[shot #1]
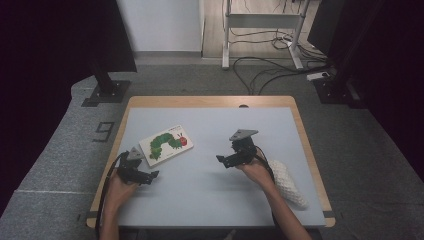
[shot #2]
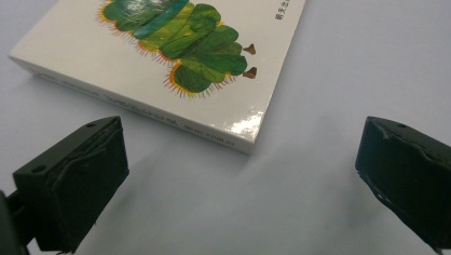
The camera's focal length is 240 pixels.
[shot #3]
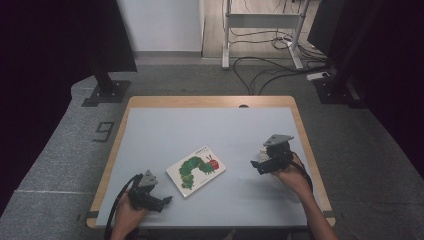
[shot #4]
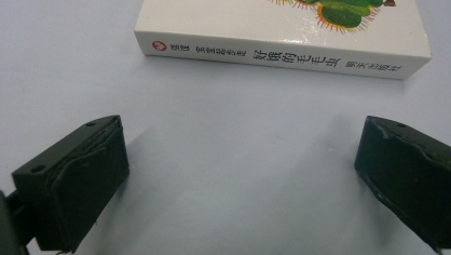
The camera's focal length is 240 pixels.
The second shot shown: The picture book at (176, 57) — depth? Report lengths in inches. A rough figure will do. 4 inches from the camera.
